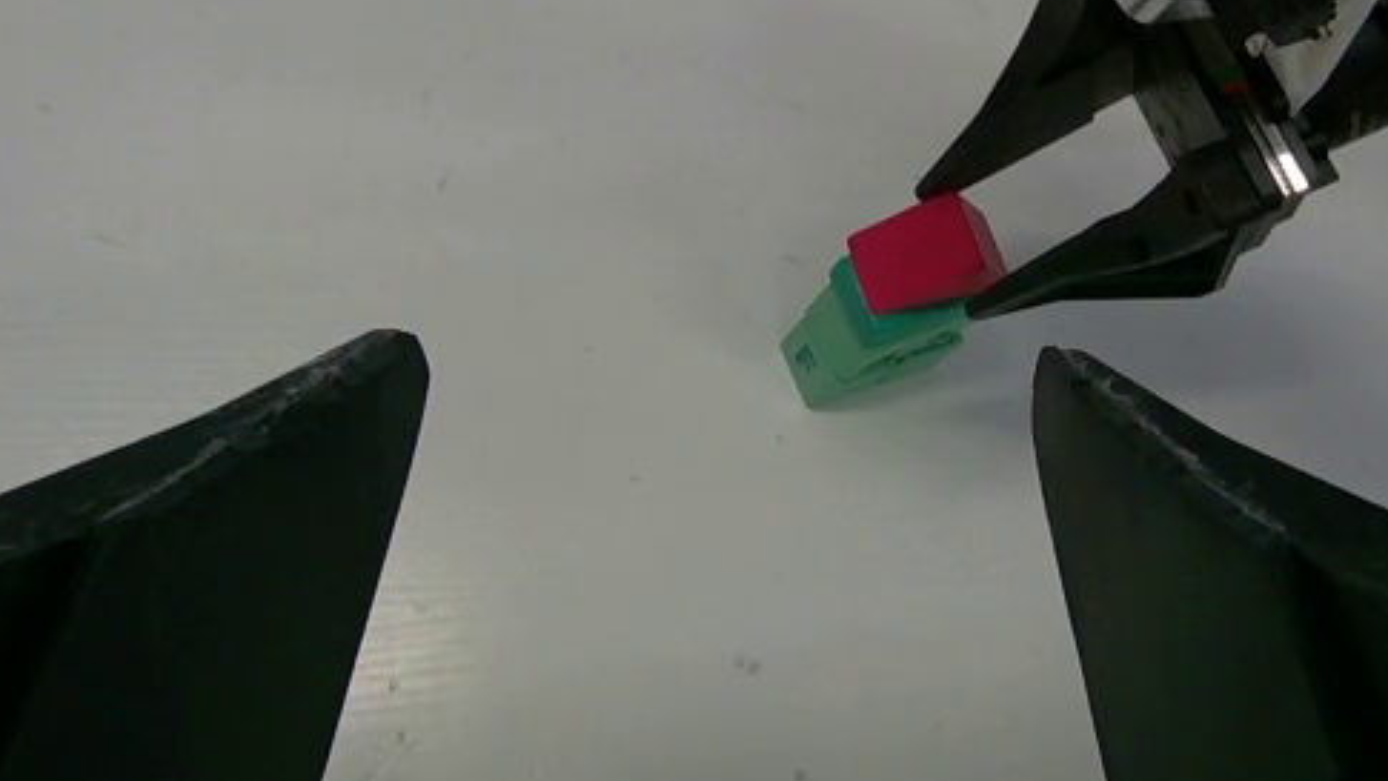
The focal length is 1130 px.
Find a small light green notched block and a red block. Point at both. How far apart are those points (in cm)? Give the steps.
Small light green notched block: at (845, 350), depth ≈ 40.2 cm
Red block: at (934, 256), depth ≈ 37.3 cm
Gap in the image plane ≈ 4.4 cm
Depth gap = 40.2 - 37.3 = 2.9 cm
Total distance = √(gap in the image plane² + depth gap²) = √(4.4² + 2.9²) = 5.3 cm
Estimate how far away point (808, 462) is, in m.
0.431
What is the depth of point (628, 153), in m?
0.466
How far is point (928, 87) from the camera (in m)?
0.532
